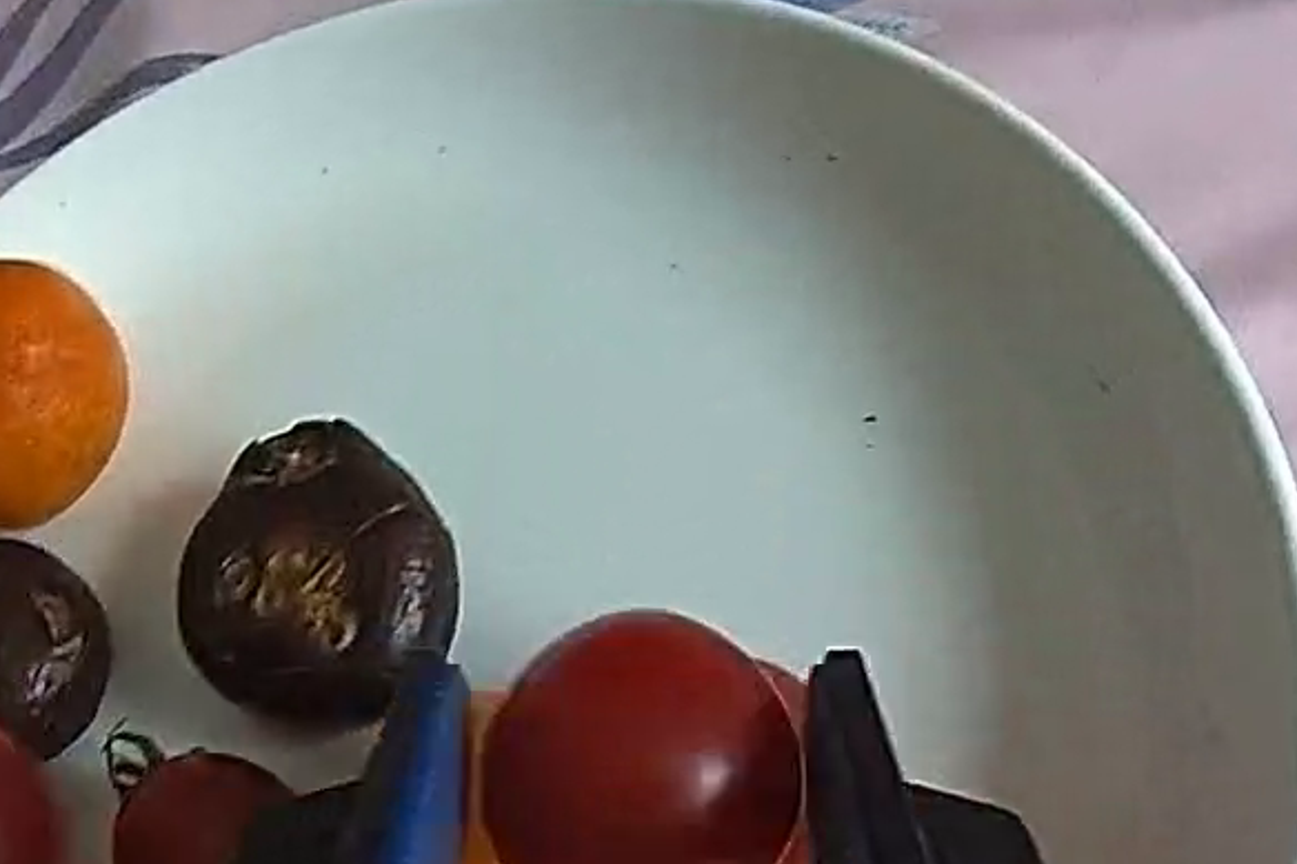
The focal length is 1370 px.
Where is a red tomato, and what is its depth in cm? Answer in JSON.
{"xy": [636, 762], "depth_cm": 11.2}
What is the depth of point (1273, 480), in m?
0.153
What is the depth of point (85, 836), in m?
0.196
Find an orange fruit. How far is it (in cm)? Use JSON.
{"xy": [7, 363], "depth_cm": 20.9}
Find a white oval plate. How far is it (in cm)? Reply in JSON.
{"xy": [722, 312], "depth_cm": 22.2}
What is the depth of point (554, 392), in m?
0.224
